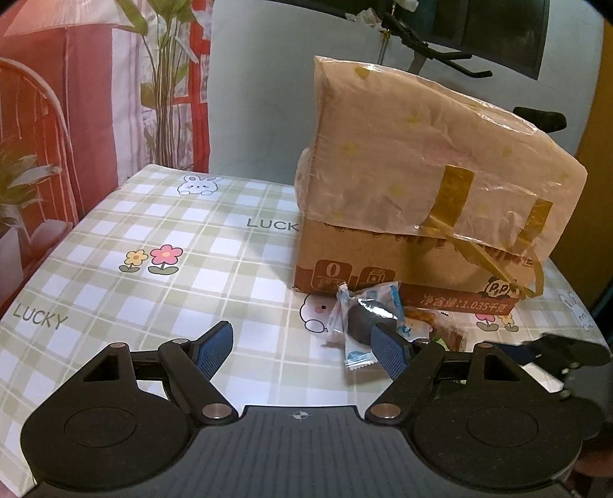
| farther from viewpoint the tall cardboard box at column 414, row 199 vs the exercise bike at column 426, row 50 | The exercise bike. |
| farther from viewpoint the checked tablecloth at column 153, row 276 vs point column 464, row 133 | The checked tablecloth at column 153, row 276. |
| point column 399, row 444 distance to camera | 4.9 cm. |
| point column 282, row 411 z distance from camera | 6.1 cm. |
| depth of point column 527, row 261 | 24.5 cm. |
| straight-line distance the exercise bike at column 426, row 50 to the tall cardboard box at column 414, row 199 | 104.5 cm. |
